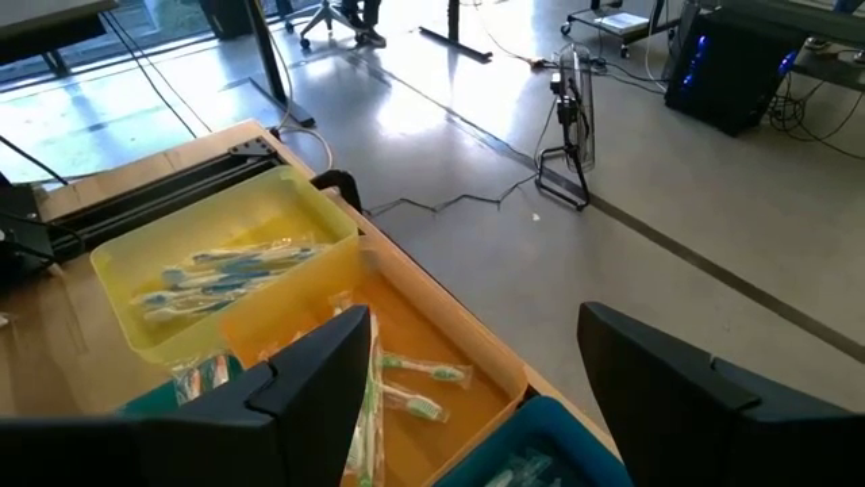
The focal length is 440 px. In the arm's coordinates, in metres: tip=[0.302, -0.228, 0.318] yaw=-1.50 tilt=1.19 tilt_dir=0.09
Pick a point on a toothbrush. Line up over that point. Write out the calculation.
Toothbrush: at (422, 406)
Going straight down, the gripper lands: below the picture
Gap right in the picture ≈ -0.042 m
Gap up in the picture ≈ 0.134 m
Picture right, in the arm's axes = (cos(yaw), sin(yaw)) = (cos(-1.50), sin(-1.50)) = (0.071, -0.997)
Picture up, in the arm's axes = (-sin(yaw), cos(yaw)) = (0.997, 0.071)
Move = gap right * picture right + gap up * picture up = -0.042 * (0.071, -0.997) + 0.134 * (0.997, 0.071) = (0.131, 0.051) m
Goal = tip + move = (0.302, -0.228) + (0.131, 0.051) = (0.433, -0.177) m
Distance to move = sqrt(0.131^2 + 0.051^2) = 0.141 m
Already lined up (within 0.02 m)? 0.141 >= 0.02, so no
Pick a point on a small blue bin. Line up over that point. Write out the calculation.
Small blue bin: at (542, 428)
Going straight down, the gripper lands: below the picture
Gap right in the picture ≈ 0.063 m
Gap up in the picture ≈ 0.103 m
Picture right, in the arm's axes = (cos(yaw), sin(yaw)) = (cos(-1.50), sin(-1.50)) = (0.071, -0.997)
Picture up, in the arm's axes = (-sin(yaw), cos(yaw)) = (0.997, 0.071)
Move = gap right * picture right + gap up * picture up = 0.063 * (0.071, -0.997) + 0.103 * (0.997, 0.071) = (0.107, -0.055) m
Goal = tip + move = (0.302, -0.228) + (0.107, -0.055) = (0.409, -0.283) m
Distance to move = sqrt(0.107^2 + (-0.055)^2) = 0.120 m
Already lined up (within 0.02 m)? 0.120 >= 0.02, so no
